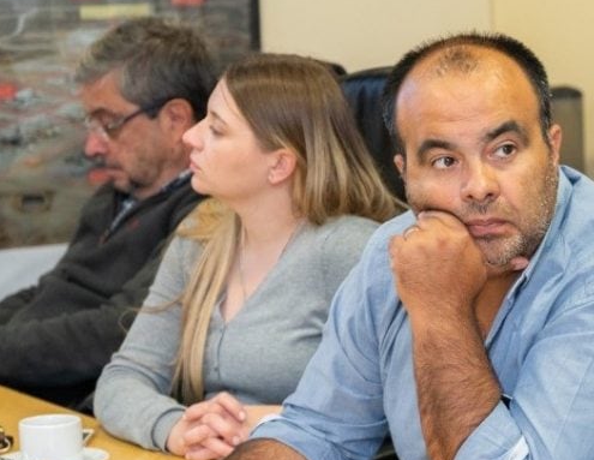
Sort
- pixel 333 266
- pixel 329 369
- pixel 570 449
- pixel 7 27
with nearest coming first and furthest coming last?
pixel 570 449 < pixel 329 369 < pixel 333 266 < pixel 7 27

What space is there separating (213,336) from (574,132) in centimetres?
213

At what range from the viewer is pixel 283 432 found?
147 inches

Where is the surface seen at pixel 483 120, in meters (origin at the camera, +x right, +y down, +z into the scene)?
(0.23, -0.13, 3.34)

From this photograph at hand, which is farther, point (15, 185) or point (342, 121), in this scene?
point (15, 185)

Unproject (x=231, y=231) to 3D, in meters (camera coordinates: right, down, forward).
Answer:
(-0.11, 0.00, 4.76)

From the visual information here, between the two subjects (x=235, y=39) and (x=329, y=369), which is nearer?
(x=329, y=369)

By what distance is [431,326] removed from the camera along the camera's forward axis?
3351 mm

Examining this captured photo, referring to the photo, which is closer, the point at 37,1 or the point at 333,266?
the point at 333,266

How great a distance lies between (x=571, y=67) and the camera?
691 centimetres

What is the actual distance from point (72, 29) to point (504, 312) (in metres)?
3.45

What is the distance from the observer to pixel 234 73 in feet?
15.5

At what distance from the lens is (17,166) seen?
6.74m

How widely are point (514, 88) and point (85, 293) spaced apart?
2.66 m

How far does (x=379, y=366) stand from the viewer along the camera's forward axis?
12.2 feet

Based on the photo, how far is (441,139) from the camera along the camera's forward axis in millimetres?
3384

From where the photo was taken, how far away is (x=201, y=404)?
13.5 ft

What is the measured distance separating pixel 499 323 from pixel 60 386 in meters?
2.13

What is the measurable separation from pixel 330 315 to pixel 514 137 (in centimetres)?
61

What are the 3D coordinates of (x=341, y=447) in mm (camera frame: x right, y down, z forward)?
(61, 299, 3757)

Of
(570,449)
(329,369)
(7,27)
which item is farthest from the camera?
(7,27)

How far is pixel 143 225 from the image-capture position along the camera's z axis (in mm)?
5730

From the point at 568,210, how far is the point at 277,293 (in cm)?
120
